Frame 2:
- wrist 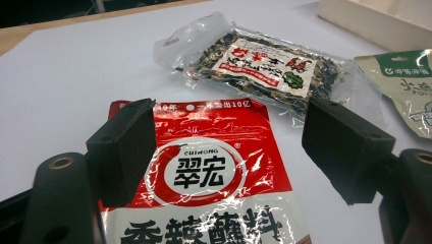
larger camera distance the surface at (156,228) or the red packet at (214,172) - The red packet at (214,172).
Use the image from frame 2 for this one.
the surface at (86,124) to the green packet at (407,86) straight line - 16.0in.
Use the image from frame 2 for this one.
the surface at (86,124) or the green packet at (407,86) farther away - The green packet at (407,86).
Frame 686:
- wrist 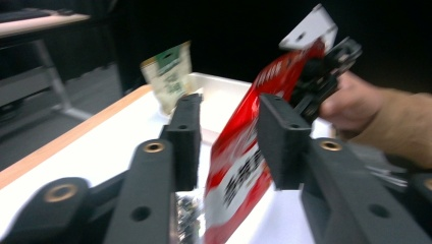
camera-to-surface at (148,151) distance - 3.0in.
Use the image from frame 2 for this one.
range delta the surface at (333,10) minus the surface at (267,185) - 9.3in.
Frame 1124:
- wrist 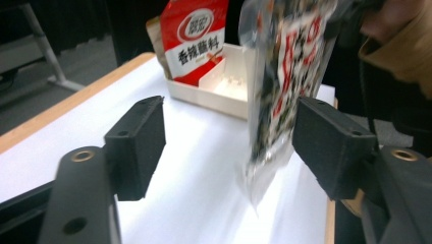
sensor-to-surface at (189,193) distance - 12.5in.
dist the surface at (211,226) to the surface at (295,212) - 4.7in.
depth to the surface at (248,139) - 16.0in.
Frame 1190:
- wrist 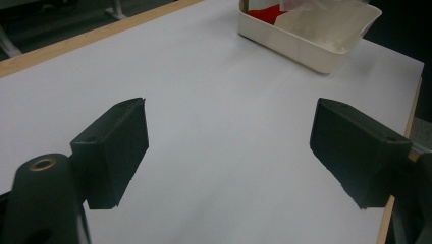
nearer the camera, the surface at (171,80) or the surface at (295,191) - The surface at (295,191).
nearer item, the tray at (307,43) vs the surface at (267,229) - The surface at (267,229).
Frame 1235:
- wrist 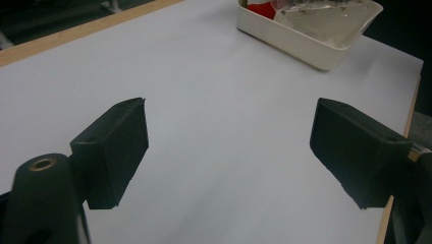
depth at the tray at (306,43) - 14.8in.
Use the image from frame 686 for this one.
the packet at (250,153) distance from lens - 8.5in.
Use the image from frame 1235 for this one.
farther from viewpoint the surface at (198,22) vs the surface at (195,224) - The surface at (198,22).
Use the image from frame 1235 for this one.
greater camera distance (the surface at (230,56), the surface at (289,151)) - The surface at (230,56).
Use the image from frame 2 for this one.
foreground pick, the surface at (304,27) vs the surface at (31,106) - The surface at (31,106).
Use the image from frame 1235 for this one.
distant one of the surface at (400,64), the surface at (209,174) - The surface at (400,64).
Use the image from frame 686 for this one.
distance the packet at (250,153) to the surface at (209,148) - 9.9in.
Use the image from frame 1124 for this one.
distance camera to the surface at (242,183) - 13.2in.
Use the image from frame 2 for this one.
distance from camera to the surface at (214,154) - 7.8in.
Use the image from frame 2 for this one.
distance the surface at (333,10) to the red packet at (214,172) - 16.4in.
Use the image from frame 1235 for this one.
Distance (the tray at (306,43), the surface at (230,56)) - 5.2in.
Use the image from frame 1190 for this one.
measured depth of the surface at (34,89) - 12.3in.
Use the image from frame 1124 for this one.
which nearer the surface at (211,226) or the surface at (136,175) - The surface at (136,175).
